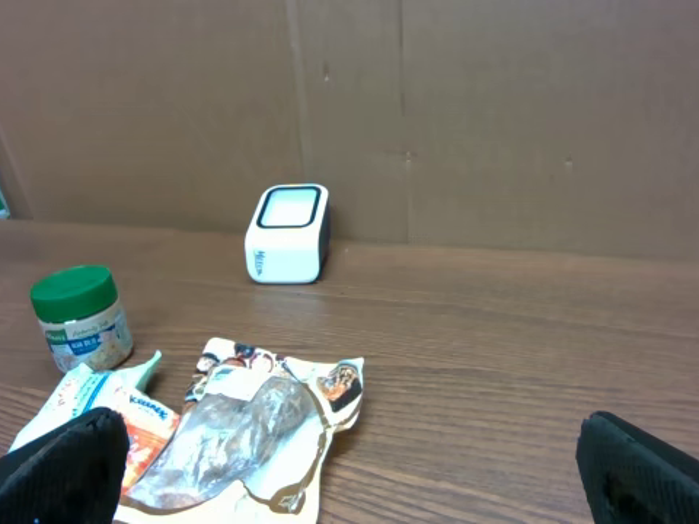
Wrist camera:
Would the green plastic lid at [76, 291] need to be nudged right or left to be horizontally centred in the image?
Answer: right
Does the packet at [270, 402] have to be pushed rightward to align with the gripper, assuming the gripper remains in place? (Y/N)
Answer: Y
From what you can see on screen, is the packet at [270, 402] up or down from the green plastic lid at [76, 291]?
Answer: down
